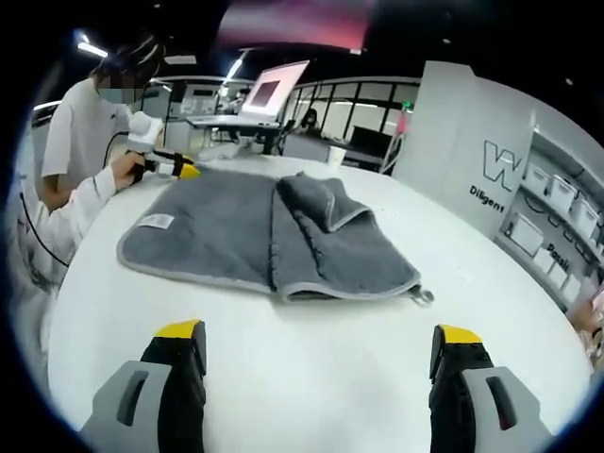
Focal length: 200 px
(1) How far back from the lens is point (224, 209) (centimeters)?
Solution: The depth is 27.7cm.
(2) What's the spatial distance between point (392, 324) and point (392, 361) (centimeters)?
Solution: Roughly 4.5cm.
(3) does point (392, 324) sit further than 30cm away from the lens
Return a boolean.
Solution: false
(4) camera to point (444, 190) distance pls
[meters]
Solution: About 2.173m.
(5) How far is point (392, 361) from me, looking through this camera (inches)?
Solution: Its depth is about 5.4in.
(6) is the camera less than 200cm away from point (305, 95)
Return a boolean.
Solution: false
